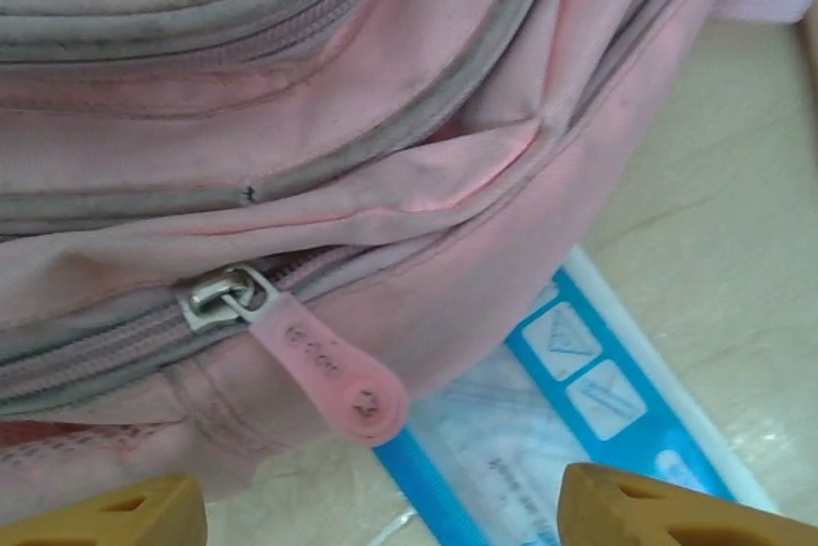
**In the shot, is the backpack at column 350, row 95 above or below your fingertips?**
In the shot, the backpack at column 350, row 95 is above the fingertips.

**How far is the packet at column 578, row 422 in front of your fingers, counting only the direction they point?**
64 mm in the pointing direction.

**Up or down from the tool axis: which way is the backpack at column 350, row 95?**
Move the gripper up.

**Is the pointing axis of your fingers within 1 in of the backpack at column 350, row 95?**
no

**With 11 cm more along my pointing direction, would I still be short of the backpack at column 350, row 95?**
no

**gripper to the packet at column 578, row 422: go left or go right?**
Right, I think.

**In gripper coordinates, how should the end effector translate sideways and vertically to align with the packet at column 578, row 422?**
Shift 56 mm right and 35 mm down.

